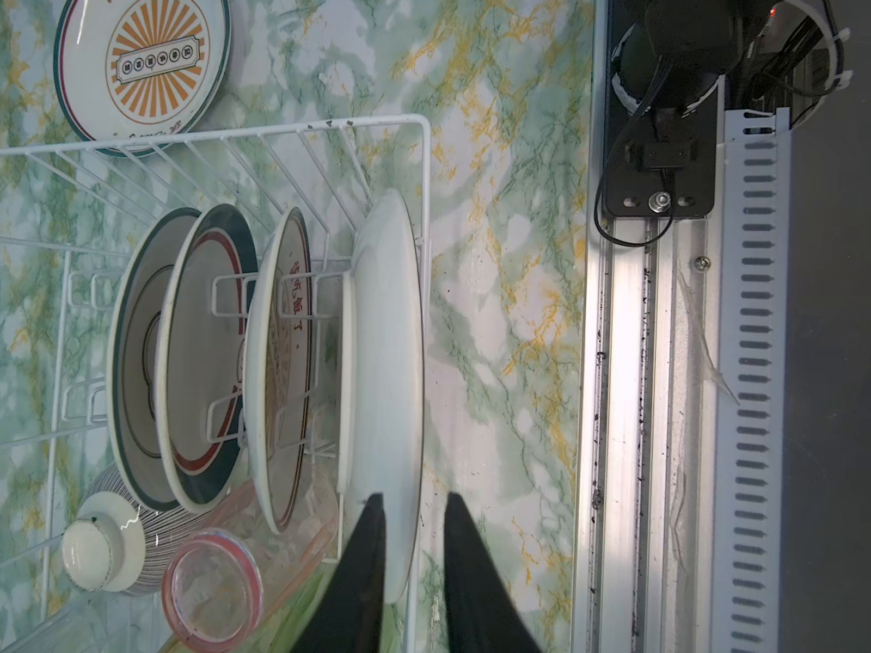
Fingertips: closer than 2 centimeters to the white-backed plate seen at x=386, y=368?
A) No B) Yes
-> A
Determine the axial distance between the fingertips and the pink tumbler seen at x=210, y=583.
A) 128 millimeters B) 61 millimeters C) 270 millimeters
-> B
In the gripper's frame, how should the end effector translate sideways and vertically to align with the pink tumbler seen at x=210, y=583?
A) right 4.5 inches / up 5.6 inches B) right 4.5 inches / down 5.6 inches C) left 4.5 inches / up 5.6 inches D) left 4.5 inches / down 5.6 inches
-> D
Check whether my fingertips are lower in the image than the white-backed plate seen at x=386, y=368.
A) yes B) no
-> A
